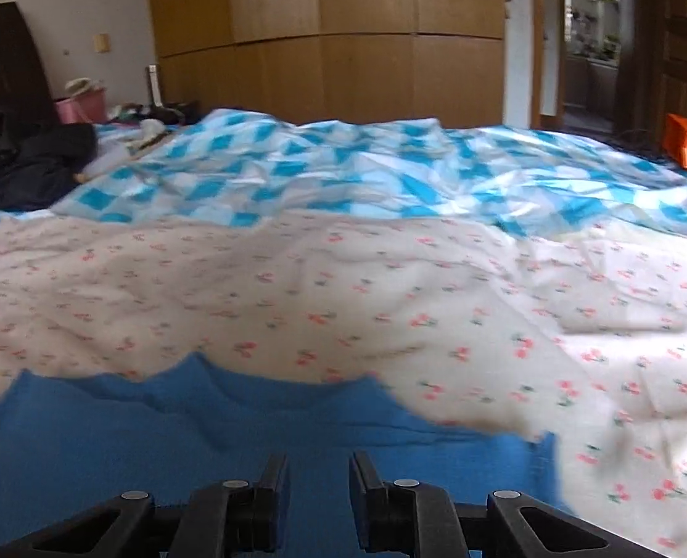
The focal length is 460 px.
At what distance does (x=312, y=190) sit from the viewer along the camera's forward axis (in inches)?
24.04

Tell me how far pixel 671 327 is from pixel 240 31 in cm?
217.1

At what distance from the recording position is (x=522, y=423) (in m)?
0.262

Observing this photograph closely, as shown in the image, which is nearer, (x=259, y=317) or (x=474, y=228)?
(x=259, y=317)

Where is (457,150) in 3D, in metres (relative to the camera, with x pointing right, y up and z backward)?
(0.204, 0.234, -0.789)

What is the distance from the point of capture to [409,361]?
1.021 ft

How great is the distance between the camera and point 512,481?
20.9 cm

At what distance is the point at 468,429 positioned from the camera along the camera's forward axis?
246 mm

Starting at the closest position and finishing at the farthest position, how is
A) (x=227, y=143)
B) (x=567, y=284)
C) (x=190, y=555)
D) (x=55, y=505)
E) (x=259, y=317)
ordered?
(x=190, y=555) < (x=55, y=505) < (x=259, y=317) < (x=567, y=284) < (x=227, y=143)

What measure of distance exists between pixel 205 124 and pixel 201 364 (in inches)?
36.69

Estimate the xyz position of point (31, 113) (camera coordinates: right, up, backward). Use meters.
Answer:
(-0.905, 0.536, -1.080)

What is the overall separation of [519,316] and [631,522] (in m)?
0.165

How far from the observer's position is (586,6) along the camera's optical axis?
14.880 ft

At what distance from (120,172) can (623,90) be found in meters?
3.875

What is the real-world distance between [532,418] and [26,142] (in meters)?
0.971

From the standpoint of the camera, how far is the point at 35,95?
1.103 meters

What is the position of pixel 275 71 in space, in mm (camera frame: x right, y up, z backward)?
(-307, 1004, -2029)

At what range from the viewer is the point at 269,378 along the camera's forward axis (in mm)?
285

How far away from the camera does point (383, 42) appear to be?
1.915 meters

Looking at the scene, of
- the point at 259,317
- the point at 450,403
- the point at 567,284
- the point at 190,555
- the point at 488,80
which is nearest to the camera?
the point at 190,555

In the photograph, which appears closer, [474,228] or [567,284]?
[567,284]

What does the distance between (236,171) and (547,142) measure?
65.6 centimetres

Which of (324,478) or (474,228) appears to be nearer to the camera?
(324,478)
